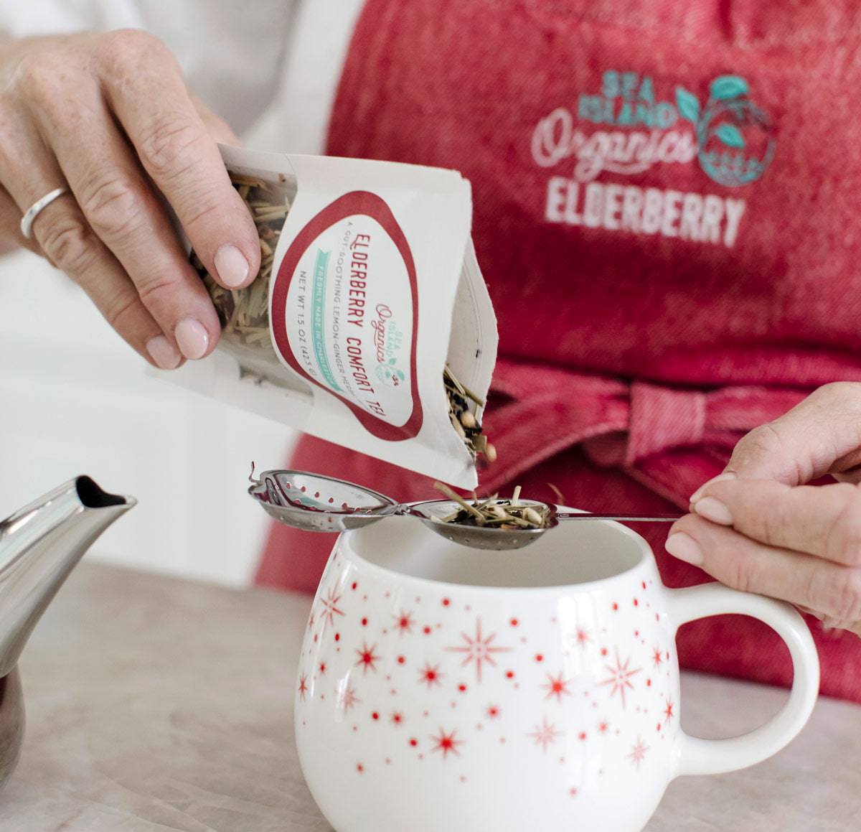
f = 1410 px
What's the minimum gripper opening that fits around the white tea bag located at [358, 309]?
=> 0.101m
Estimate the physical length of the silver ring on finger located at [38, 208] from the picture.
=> 0.021m
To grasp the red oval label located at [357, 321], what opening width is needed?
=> 0.043m
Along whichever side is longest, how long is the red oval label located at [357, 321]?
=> 0.069m
